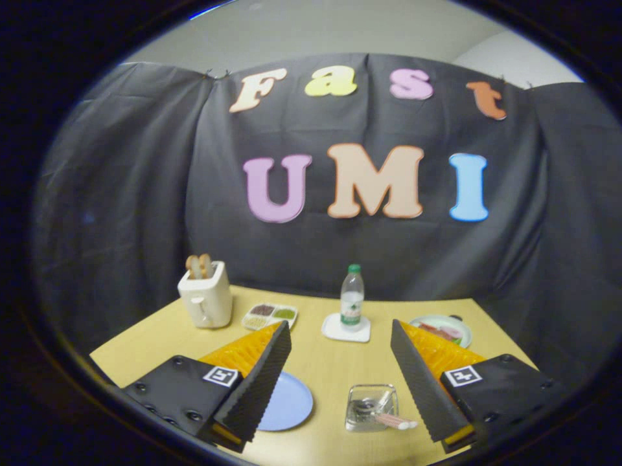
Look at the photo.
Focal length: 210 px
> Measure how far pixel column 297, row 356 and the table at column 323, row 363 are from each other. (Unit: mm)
That's roughly 68 millimeters.
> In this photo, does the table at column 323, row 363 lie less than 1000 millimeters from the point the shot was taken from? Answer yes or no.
Yes
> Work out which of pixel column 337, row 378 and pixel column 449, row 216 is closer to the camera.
Should be pixel column 337, row 378.
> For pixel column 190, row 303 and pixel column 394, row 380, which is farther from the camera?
Pixel column 190, row 303 sits farther back.
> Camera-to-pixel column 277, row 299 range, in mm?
Looks like 745 millimeters.
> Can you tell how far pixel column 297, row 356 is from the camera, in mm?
Its depth is about 443 millimeters.
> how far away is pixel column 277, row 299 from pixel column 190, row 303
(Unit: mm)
That's roughly 332 millimeters.
